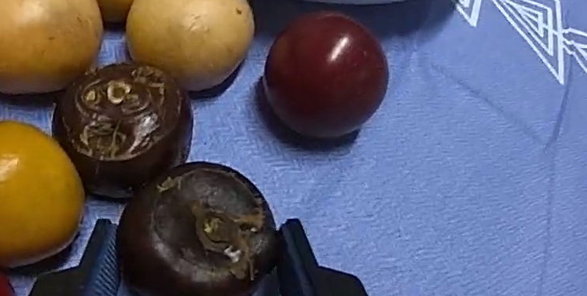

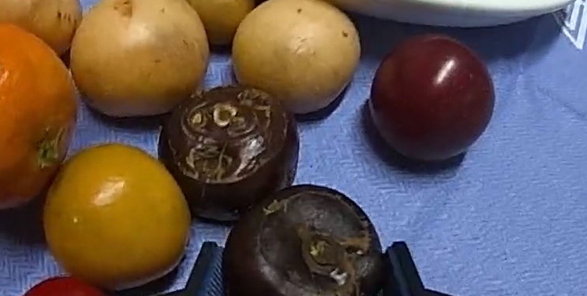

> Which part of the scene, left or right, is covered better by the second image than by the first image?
Left
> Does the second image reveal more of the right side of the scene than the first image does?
No
